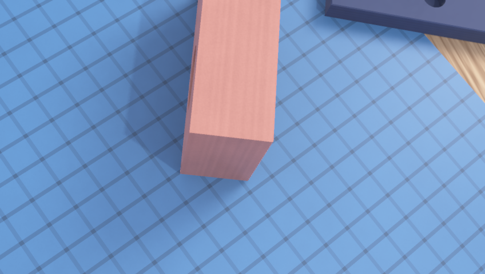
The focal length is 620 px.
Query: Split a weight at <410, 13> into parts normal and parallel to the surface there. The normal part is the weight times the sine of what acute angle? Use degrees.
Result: 90 deg
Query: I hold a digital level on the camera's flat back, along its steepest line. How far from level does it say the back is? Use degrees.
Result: 21 deg
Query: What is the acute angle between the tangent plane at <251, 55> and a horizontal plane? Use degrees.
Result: 0 deg
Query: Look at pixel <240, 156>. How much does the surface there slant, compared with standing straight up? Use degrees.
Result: 0 deg
